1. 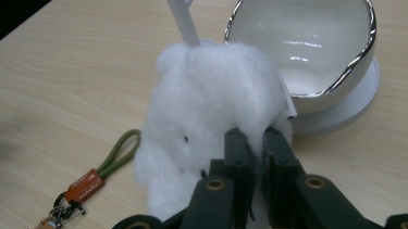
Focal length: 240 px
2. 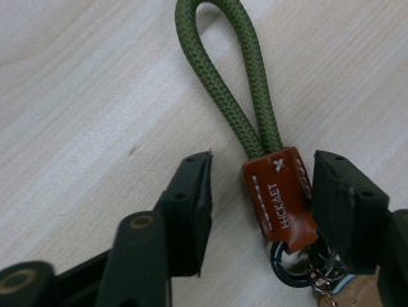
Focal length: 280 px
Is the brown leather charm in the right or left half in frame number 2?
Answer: right
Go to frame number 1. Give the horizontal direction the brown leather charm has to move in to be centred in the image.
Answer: right
